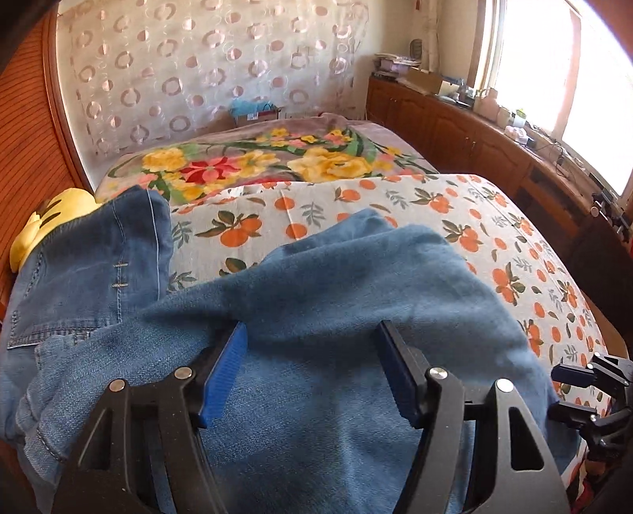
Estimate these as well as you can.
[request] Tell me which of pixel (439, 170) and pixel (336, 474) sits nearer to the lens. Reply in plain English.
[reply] Of pixel (439, 170) and pixel (336, 474), the shallower in depth is pixel (336, 474).
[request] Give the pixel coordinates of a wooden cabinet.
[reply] (455, 123)
